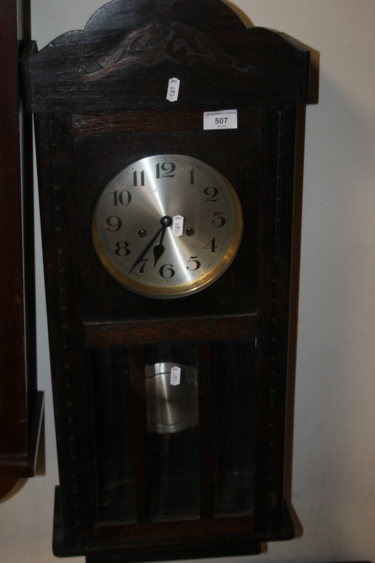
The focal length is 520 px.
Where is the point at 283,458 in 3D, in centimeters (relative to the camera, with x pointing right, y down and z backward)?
(21, 38, -111)

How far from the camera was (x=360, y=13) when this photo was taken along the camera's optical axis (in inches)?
47.1

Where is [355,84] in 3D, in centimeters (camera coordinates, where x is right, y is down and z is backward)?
(40, -47, -123)

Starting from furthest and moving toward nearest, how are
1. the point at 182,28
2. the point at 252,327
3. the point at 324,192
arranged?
the point at 324,192 → the point at 252,327 → the point at 182,28

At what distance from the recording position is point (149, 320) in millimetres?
1011

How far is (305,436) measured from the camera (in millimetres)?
1471

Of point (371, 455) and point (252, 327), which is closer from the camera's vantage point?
point (252, 327)

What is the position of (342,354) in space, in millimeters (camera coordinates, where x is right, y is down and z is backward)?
(419, 198, -1410)

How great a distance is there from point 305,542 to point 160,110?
1.30 meters

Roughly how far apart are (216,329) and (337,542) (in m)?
0.94

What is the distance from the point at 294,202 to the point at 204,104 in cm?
45

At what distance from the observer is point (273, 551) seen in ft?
5.01

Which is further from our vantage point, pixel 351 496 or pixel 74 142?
pixel 351 496

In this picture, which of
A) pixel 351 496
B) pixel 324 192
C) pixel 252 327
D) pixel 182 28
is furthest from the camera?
pixel 351 496

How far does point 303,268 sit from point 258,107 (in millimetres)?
524

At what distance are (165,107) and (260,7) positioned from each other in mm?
457

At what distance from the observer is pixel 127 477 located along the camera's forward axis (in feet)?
3.67

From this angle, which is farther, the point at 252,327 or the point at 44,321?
the point at 44,321

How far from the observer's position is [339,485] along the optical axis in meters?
1.51

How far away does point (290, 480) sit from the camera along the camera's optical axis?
1500 mm

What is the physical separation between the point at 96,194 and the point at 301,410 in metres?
0.87

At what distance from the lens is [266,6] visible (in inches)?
46.4

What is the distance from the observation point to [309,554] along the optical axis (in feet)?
5.08
